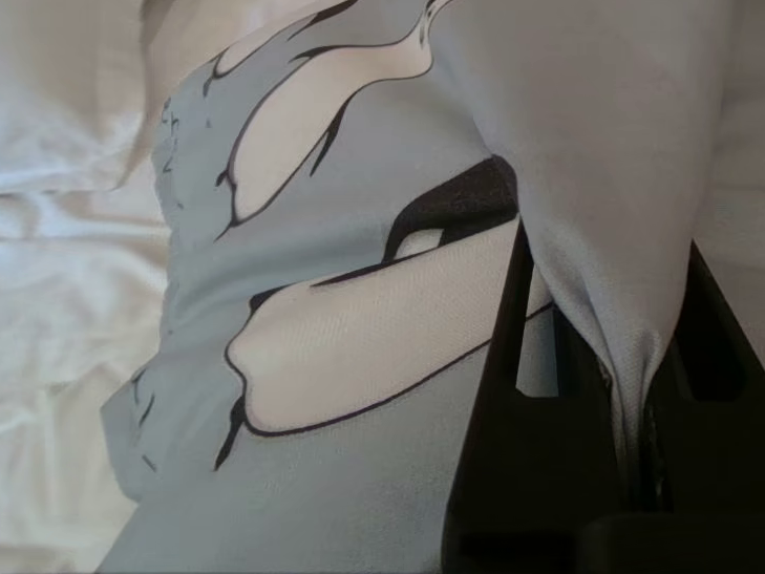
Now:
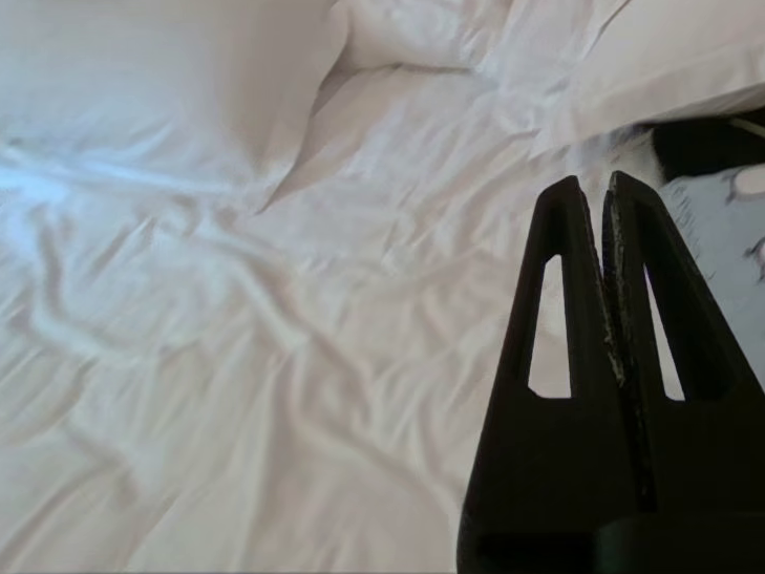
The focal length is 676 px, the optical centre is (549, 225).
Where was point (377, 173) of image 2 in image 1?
hidden
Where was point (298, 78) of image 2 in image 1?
[108, 5]
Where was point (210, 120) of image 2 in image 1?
[2, 82]
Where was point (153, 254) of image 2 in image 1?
out of view
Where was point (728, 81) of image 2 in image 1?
out of view
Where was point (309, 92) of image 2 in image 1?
[129, 22]
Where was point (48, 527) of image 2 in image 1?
out of view
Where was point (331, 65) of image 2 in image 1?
out of view
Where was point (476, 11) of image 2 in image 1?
out of view
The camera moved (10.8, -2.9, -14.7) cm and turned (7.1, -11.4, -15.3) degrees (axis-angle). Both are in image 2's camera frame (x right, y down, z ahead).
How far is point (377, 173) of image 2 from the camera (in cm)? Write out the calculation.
In image 1: hidden, so can't triangulate
Estimated depth ≈ 91.6 cm
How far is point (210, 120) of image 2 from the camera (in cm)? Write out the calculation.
In image 1: (2, 82)
Lens distortion: too large to triangulate
Estimated depth ≈ 92.0 cm
